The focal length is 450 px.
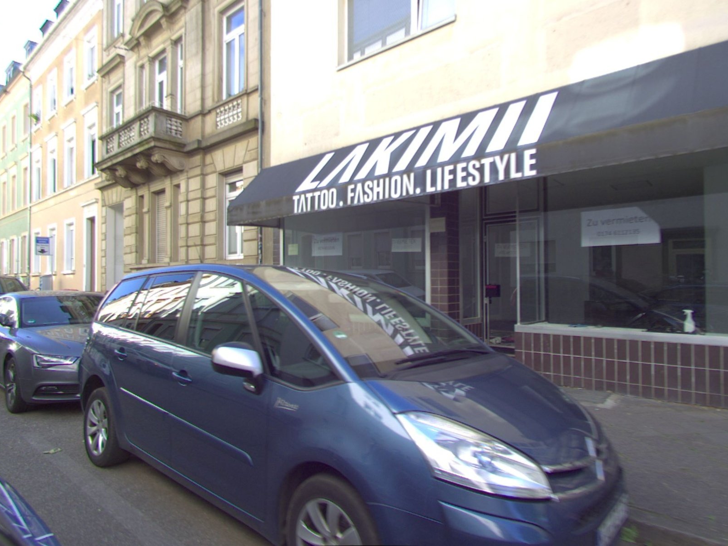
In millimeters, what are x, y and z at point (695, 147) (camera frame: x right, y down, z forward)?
(2807, -1031, 3823)

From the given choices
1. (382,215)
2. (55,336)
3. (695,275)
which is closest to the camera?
(55,336)

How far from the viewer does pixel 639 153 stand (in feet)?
13.5

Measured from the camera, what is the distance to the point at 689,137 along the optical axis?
12.6 ft

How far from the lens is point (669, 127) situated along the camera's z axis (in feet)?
13.1

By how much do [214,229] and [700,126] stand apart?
973 cm

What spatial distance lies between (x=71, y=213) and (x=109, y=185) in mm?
4397

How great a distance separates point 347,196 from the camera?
6.43 m

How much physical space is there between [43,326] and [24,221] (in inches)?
883

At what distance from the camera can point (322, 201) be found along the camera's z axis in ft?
22.3

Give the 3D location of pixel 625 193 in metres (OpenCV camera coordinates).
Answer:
(5.57, -1.64, 9.61)

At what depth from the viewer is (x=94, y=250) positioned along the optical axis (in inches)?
694

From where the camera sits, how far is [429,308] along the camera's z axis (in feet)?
10.9

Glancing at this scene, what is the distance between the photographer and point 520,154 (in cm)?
488

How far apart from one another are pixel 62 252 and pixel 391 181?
732 inches

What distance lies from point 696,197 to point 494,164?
8189mm

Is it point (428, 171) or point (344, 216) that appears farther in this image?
point (344, 216)

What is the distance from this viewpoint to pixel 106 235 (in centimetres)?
1585

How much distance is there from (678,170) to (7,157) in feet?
105

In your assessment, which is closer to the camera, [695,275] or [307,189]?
[307,189]

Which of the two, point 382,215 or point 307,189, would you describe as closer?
point 307,189

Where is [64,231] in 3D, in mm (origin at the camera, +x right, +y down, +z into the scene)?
(-12398, -1678, 18919)

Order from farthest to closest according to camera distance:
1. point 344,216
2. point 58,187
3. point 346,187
point 58,187 > point 344,216 > point 346,187
